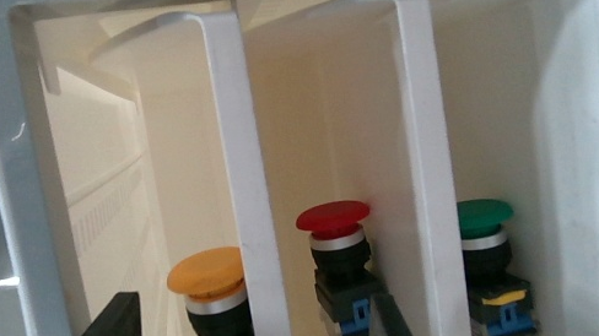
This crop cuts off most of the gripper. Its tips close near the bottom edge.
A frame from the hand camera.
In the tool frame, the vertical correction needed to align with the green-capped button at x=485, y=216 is 0.022 m up.
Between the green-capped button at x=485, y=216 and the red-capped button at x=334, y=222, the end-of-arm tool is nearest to the red-capped button.
